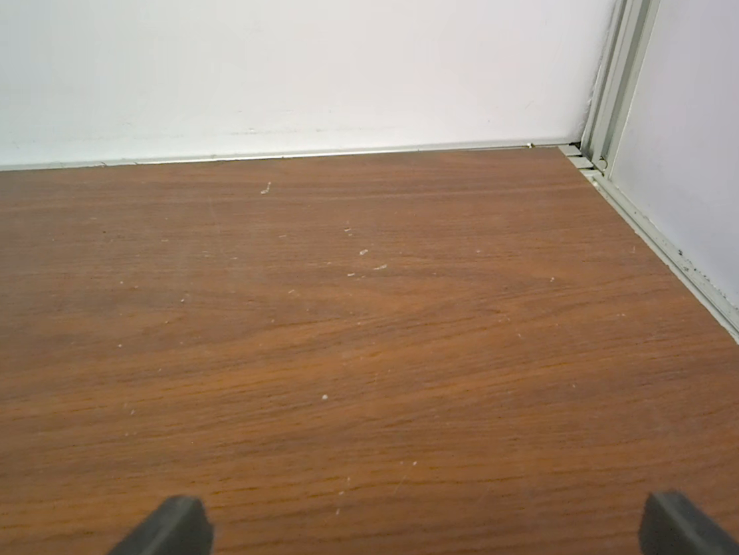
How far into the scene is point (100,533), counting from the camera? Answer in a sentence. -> Its depth is about 208 mm.
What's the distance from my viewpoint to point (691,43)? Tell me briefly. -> Maybe 345 mm.
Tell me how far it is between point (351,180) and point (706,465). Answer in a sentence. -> My estimate is 337 mm.
